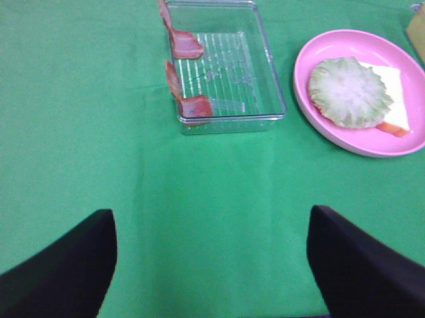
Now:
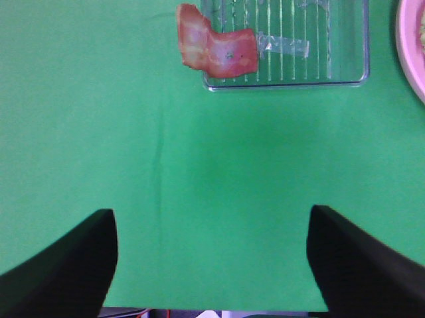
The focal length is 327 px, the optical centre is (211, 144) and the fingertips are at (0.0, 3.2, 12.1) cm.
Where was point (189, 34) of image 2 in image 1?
[172, 79]
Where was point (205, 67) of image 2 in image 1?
[180, 103]
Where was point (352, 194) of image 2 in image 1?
[292, 201]
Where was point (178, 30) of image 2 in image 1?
[166, 75]
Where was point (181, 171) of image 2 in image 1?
[159, 190]
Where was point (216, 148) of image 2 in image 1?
[186, 172]
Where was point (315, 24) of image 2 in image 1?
[245, 94]
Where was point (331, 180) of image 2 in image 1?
[275, 191]
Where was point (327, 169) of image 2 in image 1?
[271, 184]
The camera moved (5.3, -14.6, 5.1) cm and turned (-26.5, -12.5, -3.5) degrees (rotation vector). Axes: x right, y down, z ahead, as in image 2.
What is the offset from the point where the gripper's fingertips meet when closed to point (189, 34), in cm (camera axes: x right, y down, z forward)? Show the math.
In image 1: (172, 79)
Lens distortion: small
Without the rotation = (172, 79) rotated by (26.5, 12.5, 3.5) degrees = (255, -110)
Parallax in y = -110 - 34 = -144 px
Pixels from centre = -110 - 144 = -254 px
Depth = (focal length × move down - pixels from centre × move ahead) / parallax = (327 × (-14.6) - (-254) × 5.1) / (-144) = (-4774.2 - (-1295.4)) / (-144) = -3478.8 / (-144) = 24.2 cm
Right of the camera = (x - centre x) × depth / focal length = (189 - 211) × 24.2 / 327 = -1.6 cm
Down from the camera = (y - centre y) × depth / focal length = (34 - 144) × 24.2 / 327 = -8.1 cm
Offset = (right, down, depth) - fingertips = (-1.6, -8.1, 24.2) - (0.0, 3.2, 12.1) = (-1.6, -11.3, 12.1) cm
Would the fingertips close on that exact spot? no
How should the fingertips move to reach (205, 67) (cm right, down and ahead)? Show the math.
In image 1: (180, 103)
Lens distortion: small
Without the rotation = (180, 103) rotated by (26.5, 12.5, 3.5) degrees = (262, -75)
Parallax in y = -75 - 67 = -142 px
Pixels from centre = -75 - 144 = -219 px
Depth = (focal length × move down - pixels from centre × move ahead) / parallax = (327 × (-14.6) - (-219) × 5.1) / (-142) = (-4774.2 - (-1116.9)) / (-142) = -3657.3 / (-142) = 25.8 cm
Right of the camera = (x - centre x) × depth / focal length = (205 - 211) × 25.8 / 327 = -0.5 cm
Down from the camera = (y - centre y) × depth / focal length = (67 - 144) × 25.8 / 327 = -6.1 cm
Offset = (right, down, depth) - fingertips = (-0.5, -6.1, 25.8) - (0.0, 3.2, 12.1) = (-0.5, -9.3, 13.7) cm
Would the fingertips close on that exact spot? no
